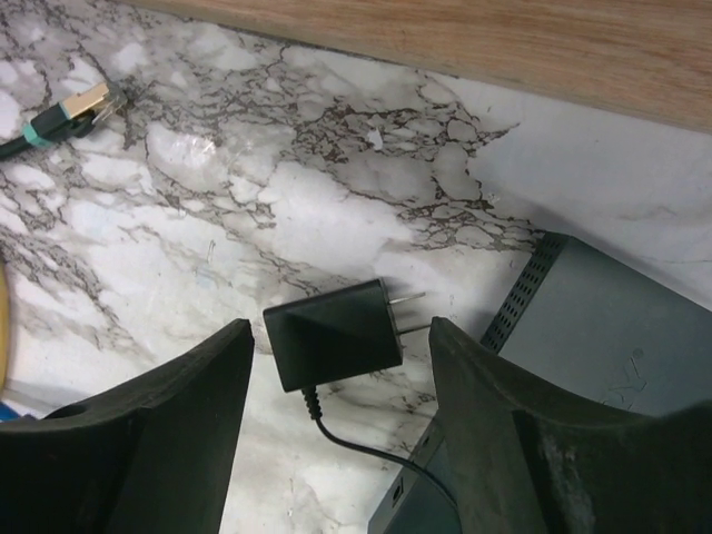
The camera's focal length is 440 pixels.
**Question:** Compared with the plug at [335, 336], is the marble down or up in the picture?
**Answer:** up

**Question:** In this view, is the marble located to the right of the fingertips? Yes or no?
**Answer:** no

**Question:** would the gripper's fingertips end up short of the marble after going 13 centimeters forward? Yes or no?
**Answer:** no

